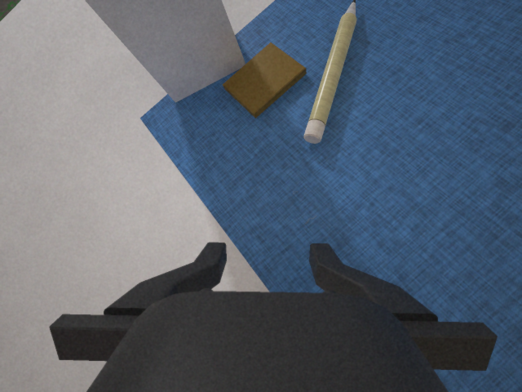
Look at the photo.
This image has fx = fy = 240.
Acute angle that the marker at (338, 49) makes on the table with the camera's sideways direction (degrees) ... 71°
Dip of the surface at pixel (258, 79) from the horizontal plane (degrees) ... 0°
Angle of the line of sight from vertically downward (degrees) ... 21°
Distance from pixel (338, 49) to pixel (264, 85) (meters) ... 0.065 m
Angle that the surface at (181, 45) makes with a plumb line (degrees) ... 0°
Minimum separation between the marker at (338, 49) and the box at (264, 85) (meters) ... 0.016 m
